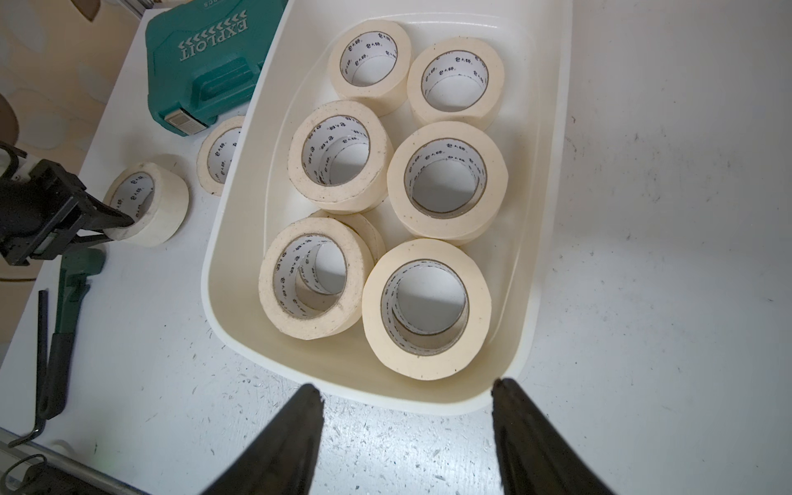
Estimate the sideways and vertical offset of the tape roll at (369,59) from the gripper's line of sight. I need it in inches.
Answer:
1.9 in to the left and 5.2 in up, roughly.
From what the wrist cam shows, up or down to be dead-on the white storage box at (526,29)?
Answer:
Direction: up.
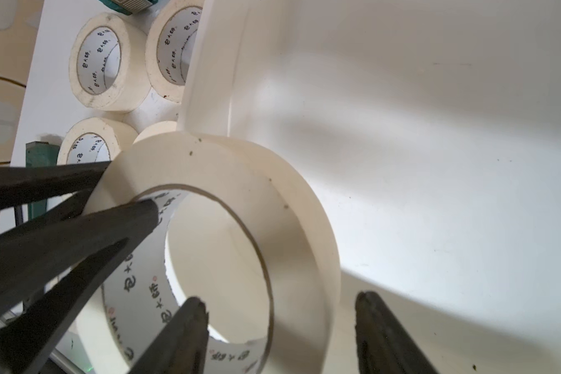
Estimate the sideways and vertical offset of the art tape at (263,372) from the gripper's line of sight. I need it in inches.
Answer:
0.2 in to the left and 0.8 in down, roughly.
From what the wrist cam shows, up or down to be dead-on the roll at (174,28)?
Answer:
Direction: up.
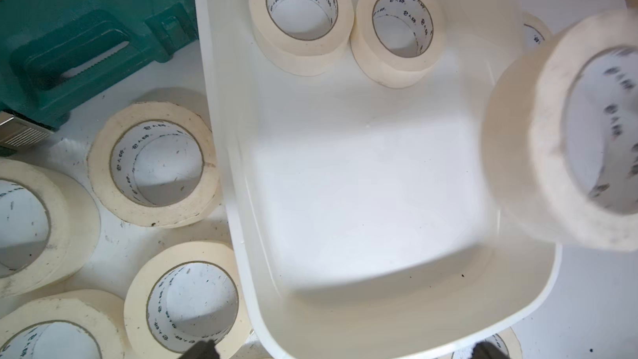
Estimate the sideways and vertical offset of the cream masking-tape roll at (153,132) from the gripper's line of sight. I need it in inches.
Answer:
7.8 in to the left and 1.1 in up, roughly.
